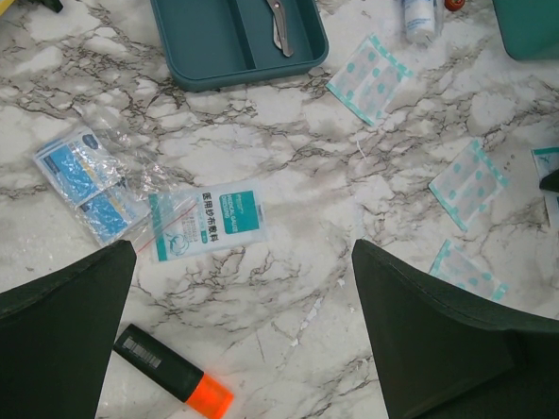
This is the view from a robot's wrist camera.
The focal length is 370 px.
I need to know whether the matte tray at pixel (213, 15) is less than 30 inches from the hand's fingertips. (yes/no)
Yes.
How far left or right of the fingertips is the black-orange marker at pixel (174, 372) in inches? Positive means right.
-2.4
